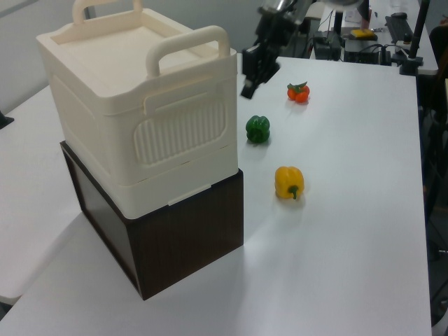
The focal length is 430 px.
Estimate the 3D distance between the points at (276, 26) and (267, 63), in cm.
8.2
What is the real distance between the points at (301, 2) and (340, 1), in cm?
10.2
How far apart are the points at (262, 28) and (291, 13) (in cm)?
6.3
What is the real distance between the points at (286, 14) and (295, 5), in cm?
2.3
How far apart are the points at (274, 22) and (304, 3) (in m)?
0.069
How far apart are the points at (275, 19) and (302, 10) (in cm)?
5.5
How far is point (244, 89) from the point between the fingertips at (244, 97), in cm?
2.0
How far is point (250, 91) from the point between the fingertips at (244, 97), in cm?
2.2
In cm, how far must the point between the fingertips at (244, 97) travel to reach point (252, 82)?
3.9
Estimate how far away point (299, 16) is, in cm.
84.9
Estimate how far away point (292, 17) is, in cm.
84.3
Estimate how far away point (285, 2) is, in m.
0.832
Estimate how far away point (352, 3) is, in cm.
78.3
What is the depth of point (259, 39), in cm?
86.7
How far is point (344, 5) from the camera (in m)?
0.786
